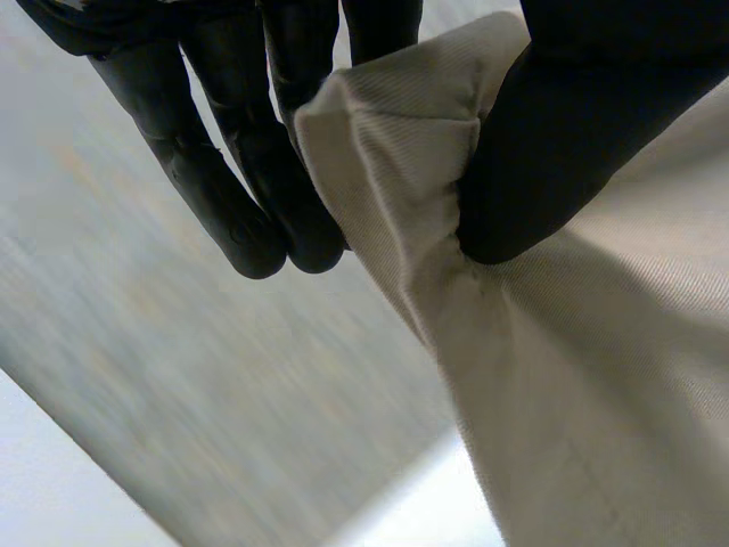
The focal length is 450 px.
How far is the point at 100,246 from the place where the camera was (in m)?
0.548

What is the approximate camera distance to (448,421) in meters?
0.667

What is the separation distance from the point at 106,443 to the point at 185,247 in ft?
0.897

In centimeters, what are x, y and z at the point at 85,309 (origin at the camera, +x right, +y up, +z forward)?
(-34.7, -4.0, 55.1)

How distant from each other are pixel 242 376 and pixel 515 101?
0.580 metres

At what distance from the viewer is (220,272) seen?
579mm

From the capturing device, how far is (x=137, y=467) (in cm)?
58.2

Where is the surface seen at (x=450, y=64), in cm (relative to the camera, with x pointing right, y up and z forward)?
(1.8, 4.5, 9.4)

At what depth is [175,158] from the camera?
11.6 cm

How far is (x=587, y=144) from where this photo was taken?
2.83 inches

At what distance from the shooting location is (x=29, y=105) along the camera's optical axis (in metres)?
0.516

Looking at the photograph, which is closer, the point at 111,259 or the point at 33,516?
the point at 33,516

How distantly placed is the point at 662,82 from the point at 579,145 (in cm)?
1.4

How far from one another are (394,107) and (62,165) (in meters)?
0.582

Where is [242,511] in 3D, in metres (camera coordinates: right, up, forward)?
(-0.172, -0.325, 0.617)

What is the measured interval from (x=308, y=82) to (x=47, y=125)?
54.5 centimetres

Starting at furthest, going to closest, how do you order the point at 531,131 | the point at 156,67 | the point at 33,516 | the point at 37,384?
the point at 37,384
the point at 33,516
the point at 156,67
the point at 531,131

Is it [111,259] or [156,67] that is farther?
[111,259]

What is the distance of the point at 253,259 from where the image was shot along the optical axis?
11.9 cm

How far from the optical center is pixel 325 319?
613 millimetres

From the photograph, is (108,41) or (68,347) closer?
(108,41)

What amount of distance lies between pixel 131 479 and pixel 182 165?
0.610 m

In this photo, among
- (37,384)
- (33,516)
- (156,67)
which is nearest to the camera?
(156,67)
